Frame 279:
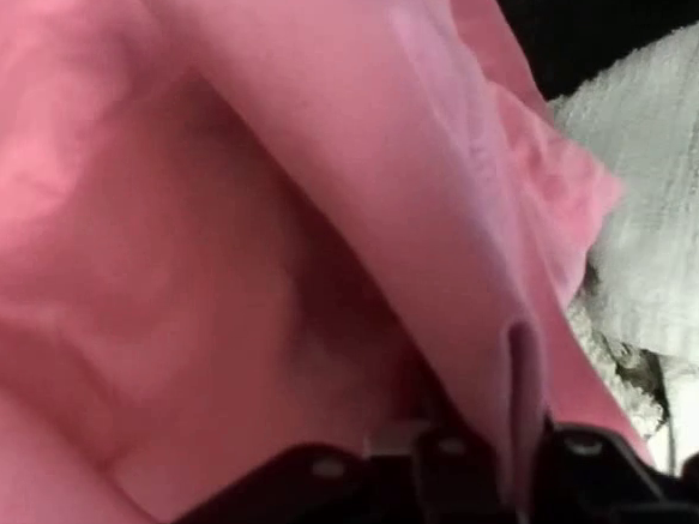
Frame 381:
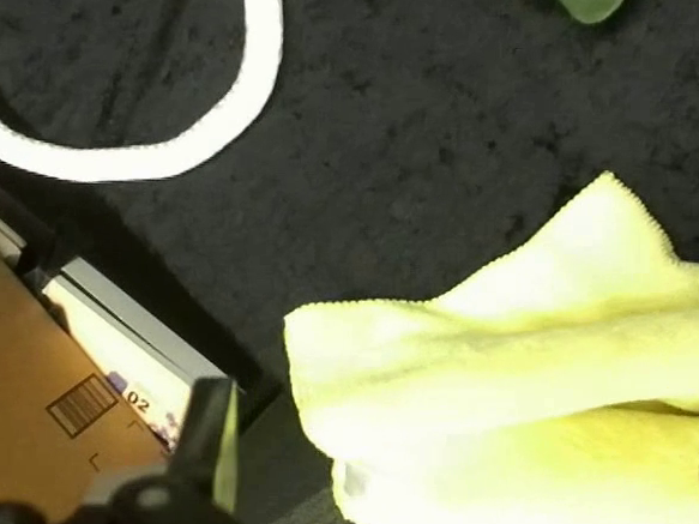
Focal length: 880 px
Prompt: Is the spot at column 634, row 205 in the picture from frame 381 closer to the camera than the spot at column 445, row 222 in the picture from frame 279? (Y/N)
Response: N

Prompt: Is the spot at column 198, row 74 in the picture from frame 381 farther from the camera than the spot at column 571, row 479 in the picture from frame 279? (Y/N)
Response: Y

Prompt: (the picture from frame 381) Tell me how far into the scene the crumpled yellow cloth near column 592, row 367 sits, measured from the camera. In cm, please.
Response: approximately 26.0 centimeters

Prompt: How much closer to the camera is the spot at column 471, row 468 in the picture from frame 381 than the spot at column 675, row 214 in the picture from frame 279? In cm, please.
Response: 5.2 centimeters

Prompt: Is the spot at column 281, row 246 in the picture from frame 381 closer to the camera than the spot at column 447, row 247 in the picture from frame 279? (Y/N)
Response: N

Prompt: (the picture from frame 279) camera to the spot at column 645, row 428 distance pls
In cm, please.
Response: approximately 34.5 centimeters

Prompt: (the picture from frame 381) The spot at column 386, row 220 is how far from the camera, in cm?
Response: approximately 34.1 centimeters

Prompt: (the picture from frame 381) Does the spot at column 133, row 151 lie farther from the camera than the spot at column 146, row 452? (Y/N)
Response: N

